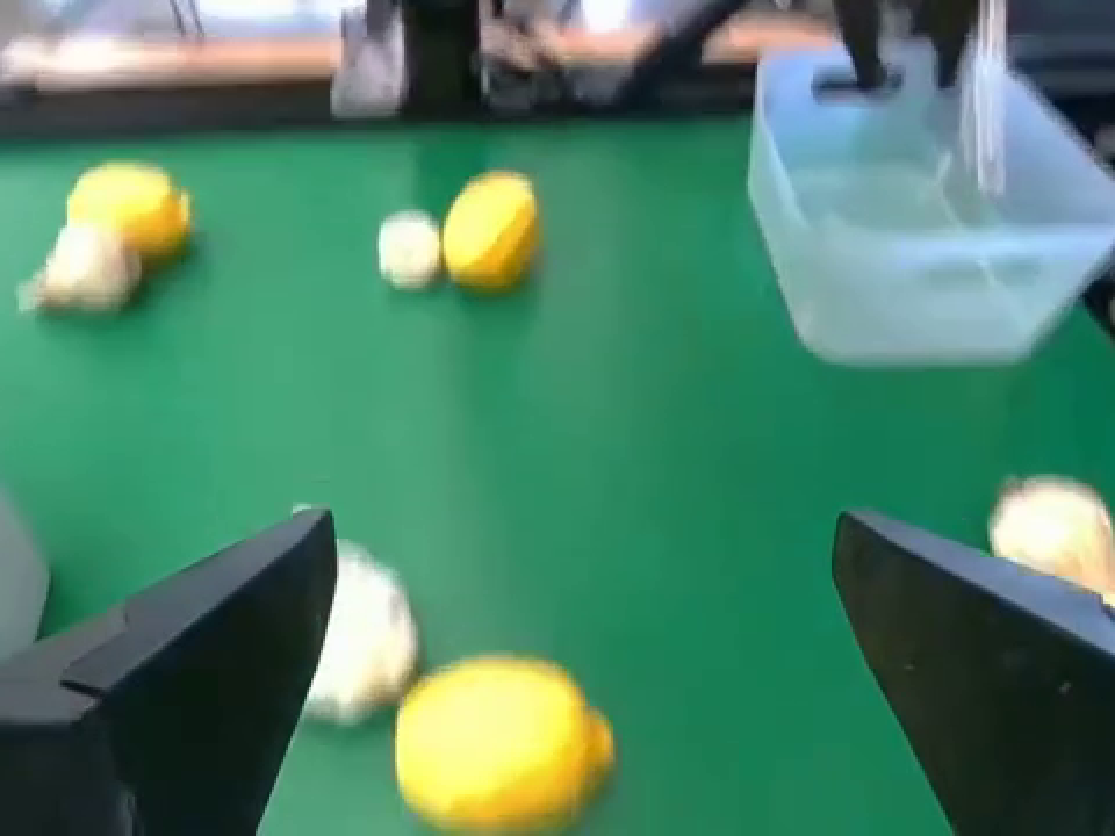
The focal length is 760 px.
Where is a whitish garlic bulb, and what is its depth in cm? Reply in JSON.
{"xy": [89, 275], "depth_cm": 40.8}
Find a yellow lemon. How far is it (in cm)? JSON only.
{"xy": [502, 734], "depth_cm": 22.9}
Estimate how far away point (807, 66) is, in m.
0.47
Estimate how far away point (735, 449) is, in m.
0.36
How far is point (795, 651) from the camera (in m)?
0.29
